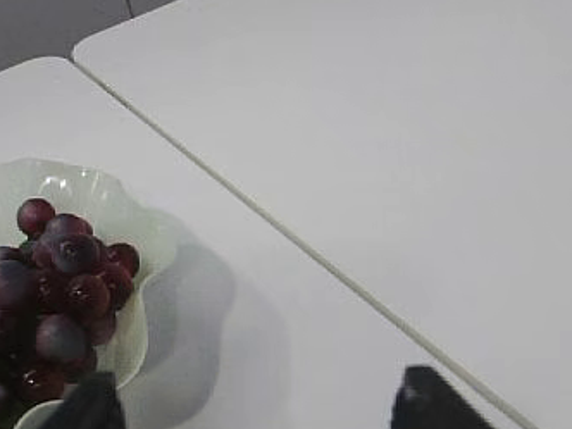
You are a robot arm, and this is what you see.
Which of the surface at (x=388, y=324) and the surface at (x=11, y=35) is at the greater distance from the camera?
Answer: the surface at (x=11, y=35)
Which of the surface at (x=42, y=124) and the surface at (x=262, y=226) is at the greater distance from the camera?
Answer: the surface at (x=42, y=124)
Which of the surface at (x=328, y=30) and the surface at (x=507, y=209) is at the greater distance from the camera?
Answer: the surface at (x=328, y=30)
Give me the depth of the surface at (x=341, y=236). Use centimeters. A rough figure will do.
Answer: 45 centimetres
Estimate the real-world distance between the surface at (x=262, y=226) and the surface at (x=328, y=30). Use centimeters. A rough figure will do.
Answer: 25 centimetres
